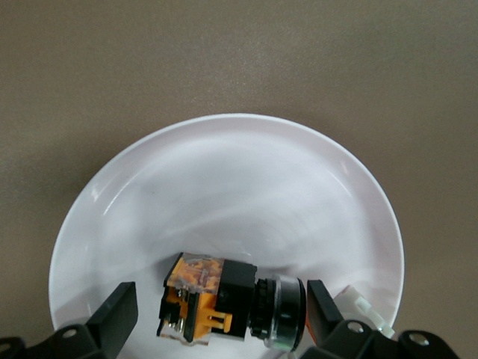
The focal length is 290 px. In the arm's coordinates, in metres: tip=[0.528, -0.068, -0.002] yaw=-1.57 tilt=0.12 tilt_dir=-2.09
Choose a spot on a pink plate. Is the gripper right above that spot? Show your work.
Pink plate: at (224, 188)
Spot straight below the gripper: (221, 285)
Gap right in the image: about 0.003 m
Gap up in the image: about 0.056 m
Image right, in the arm's axes = (cos(yaw), sin(yaw)) = (cos(-1.57), sin(-1.57)) = (0.001, -1.000)
Image up, in the arm's axes = (-sin(yaw), cos(yaw)) = (1.000, 0.001)
Move = gap right * image right + gap up * image up = 0.003 * (0.001, -1.000) + 0.056 * (1.000, 0.001) = (0.056, -0.003) m
Target = tip + move = (0.528, -0.068) + (0.056, -0.003) = (0.584, -0.071) m
Distance to move = sqrt(0.056^2 + (-0.003)^2) = 0.056 m
Lined up (within 0.02 m)? 0.056 >= 0.02, so no
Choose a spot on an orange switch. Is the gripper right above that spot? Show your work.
Orange switch: at (224, 303)
Spot straight below the gripper: (221, 285)
Gap right in the image: about 0.000 m
Gap up in the image: about 0.009 m (measured in the arm's xy plane; from this camera angle, the point appears below the landing spot)
Image right, in the arm's axes = (cos(yaw), sin(yaw)) = (cos(-1.57), sin(-1.57)) = (0.001, -1.000)
Image up, in the arm's axes = (-sin(yaw), cos(yaw)) = (1.000, 0.001)
Move = gap right * image right + gap up * image up = 0.000 * (0.001, -1.000) + 0.009 * (1.000, 0.001) = (0.009, 0.000) m
Target = tip + move = (0.528, -0.068) + (0.009, 0.000) = (0.537, -0.068) m
Distance to move = sqrt(0.009^2 + 0.000^2) = 0.009 m
Lined up (within 0.02 m)? 0.009 < 0.02, so yes
